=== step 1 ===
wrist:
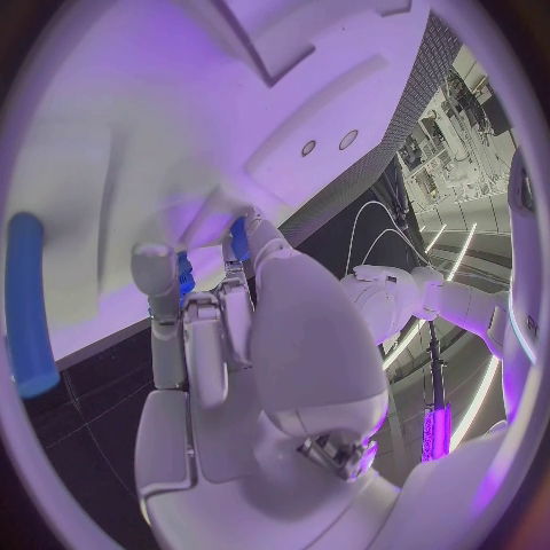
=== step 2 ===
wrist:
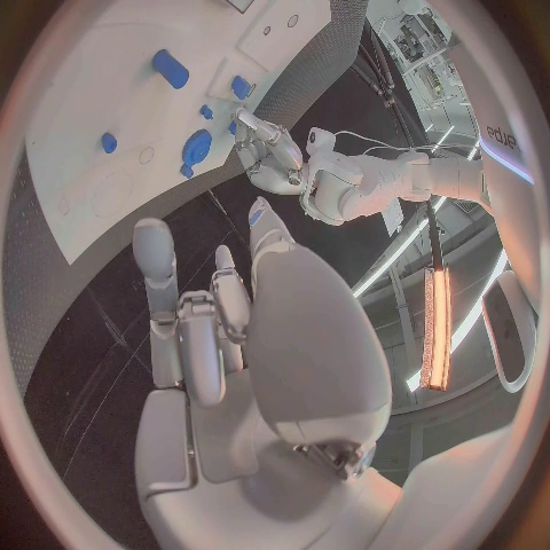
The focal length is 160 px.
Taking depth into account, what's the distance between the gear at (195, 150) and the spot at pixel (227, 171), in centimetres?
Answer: 27.4 cm
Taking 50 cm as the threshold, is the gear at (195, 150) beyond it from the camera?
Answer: No
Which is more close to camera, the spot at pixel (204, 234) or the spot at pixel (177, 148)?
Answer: The spot at pixel (177, 148)
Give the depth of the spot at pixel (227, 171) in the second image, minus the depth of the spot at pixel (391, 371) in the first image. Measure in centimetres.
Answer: -199.4 cm
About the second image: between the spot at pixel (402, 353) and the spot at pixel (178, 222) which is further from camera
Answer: The spot at pixel (402, 353)
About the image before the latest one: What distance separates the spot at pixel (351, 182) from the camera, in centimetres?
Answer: 29.1 cm
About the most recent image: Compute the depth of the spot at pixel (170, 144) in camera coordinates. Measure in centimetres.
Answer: 17.3 cm
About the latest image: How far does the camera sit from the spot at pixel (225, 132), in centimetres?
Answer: 27.3 cm
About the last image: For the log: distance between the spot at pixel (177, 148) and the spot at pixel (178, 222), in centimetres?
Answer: 74.6 cm
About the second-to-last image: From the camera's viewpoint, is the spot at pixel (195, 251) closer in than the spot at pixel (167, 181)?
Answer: No
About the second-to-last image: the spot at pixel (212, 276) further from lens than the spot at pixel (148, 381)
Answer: No
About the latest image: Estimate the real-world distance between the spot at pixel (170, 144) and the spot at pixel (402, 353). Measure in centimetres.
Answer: 343.4 cm
